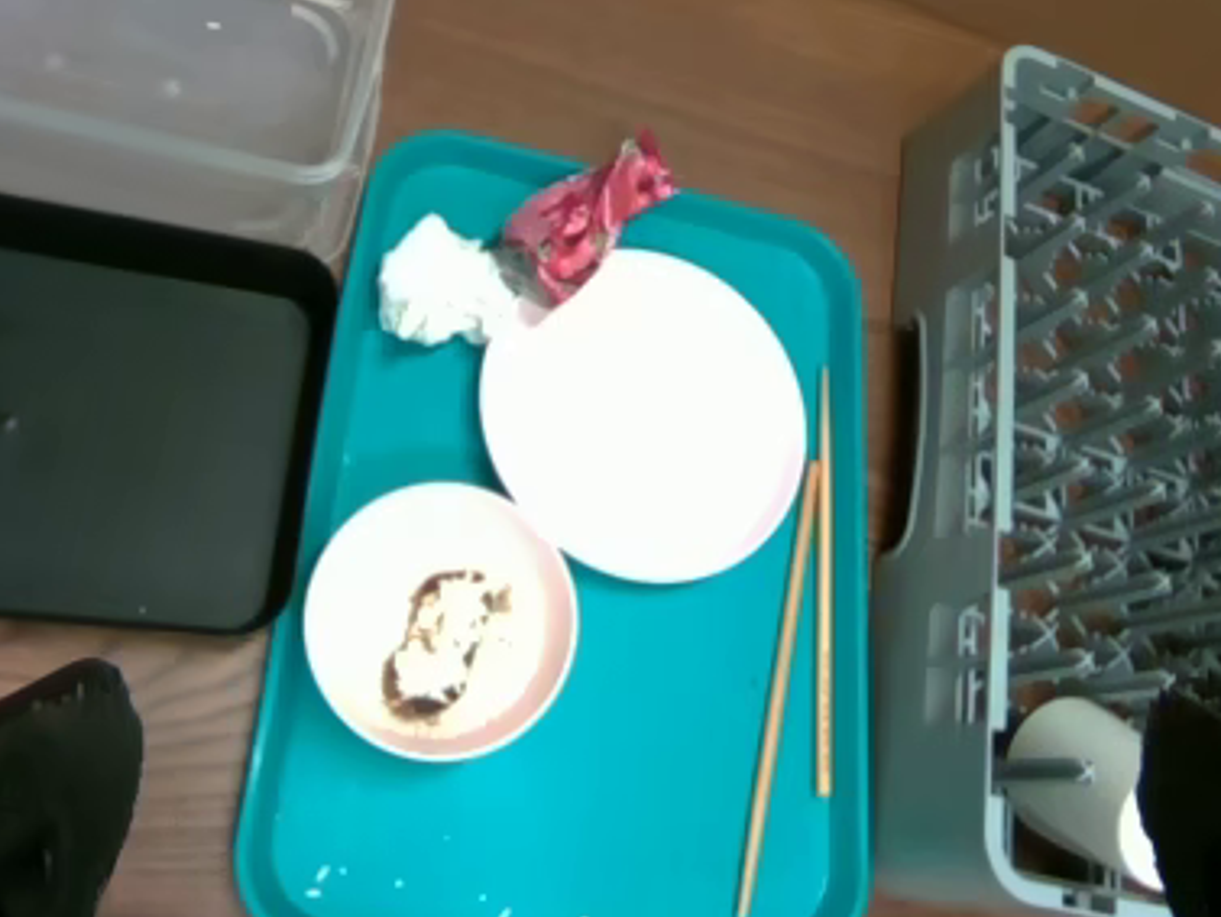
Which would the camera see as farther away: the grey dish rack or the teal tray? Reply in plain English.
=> It would be the grey dish rack.
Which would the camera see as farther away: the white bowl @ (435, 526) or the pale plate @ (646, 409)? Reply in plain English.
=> It would be the pale plate.
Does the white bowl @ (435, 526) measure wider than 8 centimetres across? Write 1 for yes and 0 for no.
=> 1
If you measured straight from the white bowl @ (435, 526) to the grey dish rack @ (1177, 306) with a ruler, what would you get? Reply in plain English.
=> Looks like 53.7 centimetres.
